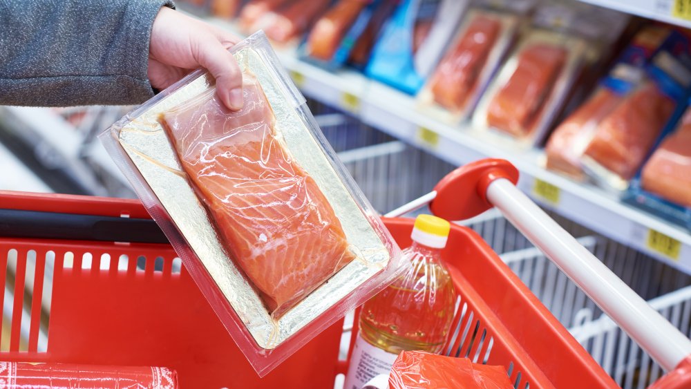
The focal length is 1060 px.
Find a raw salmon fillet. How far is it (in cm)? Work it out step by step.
Position in the image: (258, 196)
Endpoints: (200, 99), (314, 287)
Apparent size = sqrt((314 - 200)**2 + (287 - 99)**2) = 220 px
True size ~ 20.4 cm
Depth = focal length * true size / apparent size = 1060 * 20.4 / 220 = 98.3 cm
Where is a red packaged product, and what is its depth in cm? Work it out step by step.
Position in the image: (464, 63)
Endpoints: (441, 105), (490, 16)
Apparent size = sqrt((490 - 441)**2 + (105 - 16)**2) = 102 px
True size ~ 17.3 cm
Depth = focal length * true size / apparent size = 1060 * 17.3 / 102 = 179.8 cm
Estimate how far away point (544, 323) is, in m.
0.970
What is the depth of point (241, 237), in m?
0.971
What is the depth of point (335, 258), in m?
1.003
